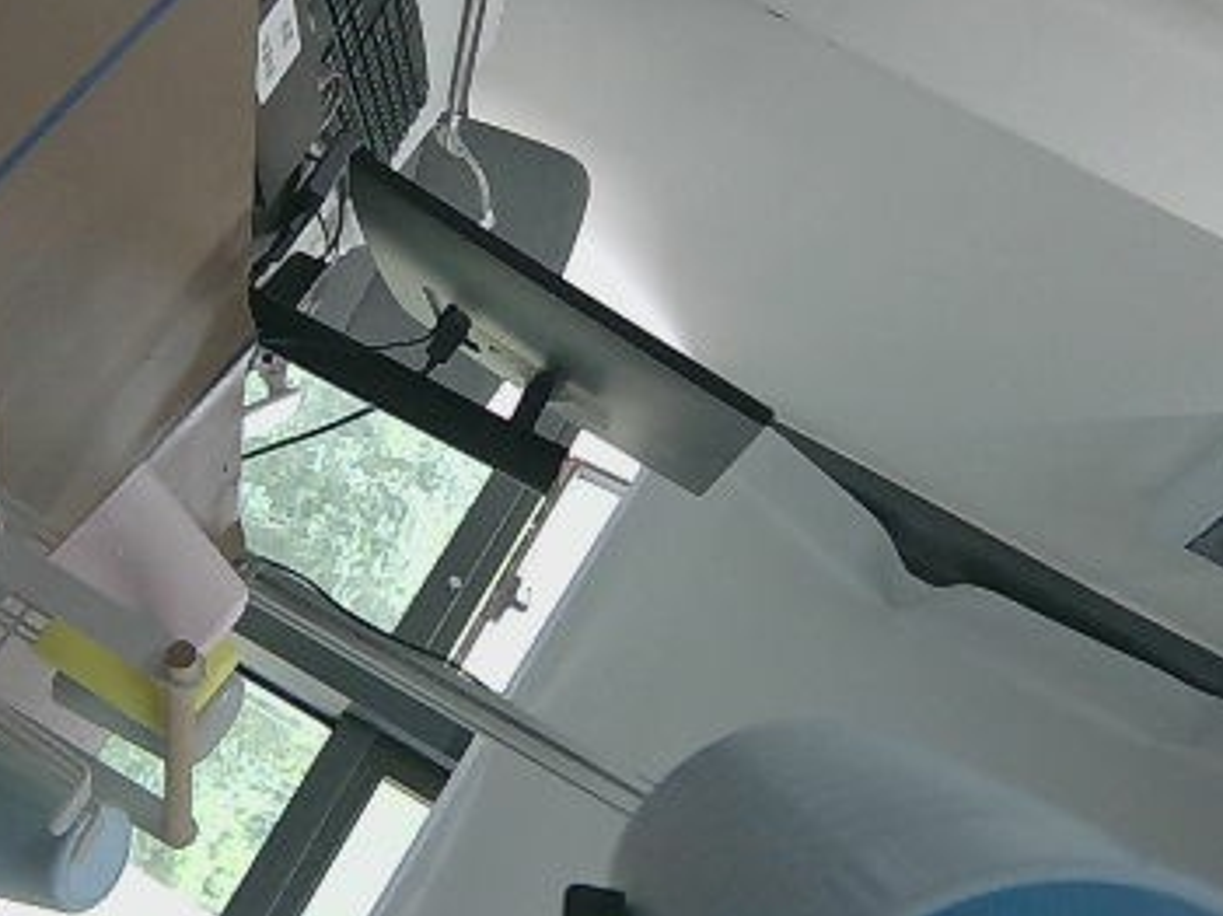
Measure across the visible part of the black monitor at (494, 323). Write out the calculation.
Real span ≈ 31.5 cm
Opposite edges: (366, 242), (721, 466)
Apparent span = √((721 - 366)² + (466 - 242)²) = 420 px
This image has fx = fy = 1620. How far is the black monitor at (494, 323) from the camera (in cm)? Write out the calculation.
Depth = focal length × real span / apparent span = 1620 × 31.5 / 420 = 121.5 cm
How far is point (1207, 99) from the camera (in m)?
2.36
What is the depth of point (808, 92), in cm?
242.0
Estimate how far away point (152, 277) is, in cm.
92.4
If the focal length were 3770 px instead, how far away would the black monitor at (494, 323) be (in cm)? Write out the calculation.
Depth = focal length × real span / apparent span = 3770 × 31.5 / 420 = 282.8 cm
